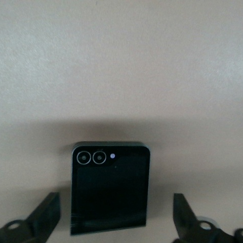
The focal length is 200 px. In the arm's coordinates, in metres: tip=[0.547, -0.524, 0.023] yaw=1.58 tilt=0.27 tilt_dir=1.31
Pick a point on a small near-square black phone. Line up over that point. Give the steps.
Small near-square black phone: at (110, 190)
Where the gripper would land: (114, 193)
Gap right in the picture ≈ -0.004 m
Gap up in the picture ≈ 0.004 m
Picture right, in the arm's axes = (cos(yaw), sin(yaw)) = (cos(1.58), sin(1.58)) = (-0.009, 1.000)
Picture up, in the arm's axes = (-sin(yaw), cos(yaw)) = (-1.000, -0.009)
Move = gap right · picture right + gap up · picture up = -0.004 · (-0.009, 1.000) + 0.004 · (-1.000, -0.009) = (-0.004, -0.004) m
New position = tip + move = (0.547, -0.524) + (-0.004, -0.004) = (0.543, -0.528) m
Length of the move = √((-0.004)² + (-0.004)²) = 0.006 m
Already lined up (within 0.02 m)? 0.006 < 0.02, so yes
